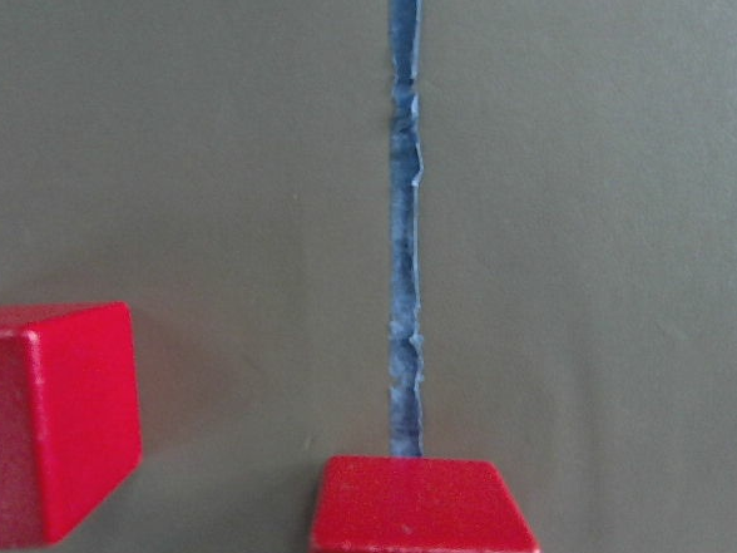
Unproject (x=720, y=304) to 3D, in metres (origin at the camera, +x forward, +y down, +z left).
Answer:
(0.168, 0.008, -0.102)

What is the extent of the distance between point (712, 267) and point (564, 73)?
0.230 feet

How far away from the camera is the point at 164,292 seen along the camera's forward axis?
16.9 cm

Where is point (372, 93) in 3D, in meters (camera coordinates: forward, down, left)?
(0.165, -0.052, -0.001)

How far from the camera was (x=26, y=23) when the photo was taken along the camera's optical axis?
0.16 meters

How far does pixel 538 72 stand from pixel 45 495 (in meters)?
0.16

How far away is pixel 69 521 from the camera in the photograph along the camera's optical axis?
0.13 meters

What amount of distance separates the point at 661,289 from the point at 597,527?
0.240 feet

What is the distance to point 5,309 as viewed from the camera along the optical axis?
0.16 m

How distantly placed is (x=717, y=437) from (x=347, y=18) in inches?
6.38

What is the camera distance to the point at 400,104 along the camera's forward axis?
0.17 metres

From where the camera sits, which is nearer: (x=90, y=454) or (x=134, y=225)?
(x=90, y=454)

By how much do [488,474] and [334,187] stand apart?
91 mm

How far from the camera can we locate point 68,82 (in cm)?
16.5

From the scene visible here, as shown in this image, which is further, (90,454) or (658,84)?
(658,84)

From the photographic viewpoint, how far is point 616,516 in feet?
0.57

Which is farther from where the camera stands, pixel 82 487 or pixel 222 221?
pixel 222 221

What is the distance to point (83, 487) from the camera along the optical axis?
0.14m

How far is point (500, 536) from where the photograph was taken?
0.412 ft

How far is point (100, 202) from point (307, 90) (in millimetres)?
68

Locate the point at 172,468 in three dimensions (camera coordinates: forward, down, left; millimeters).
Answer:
(172, 57, 59)
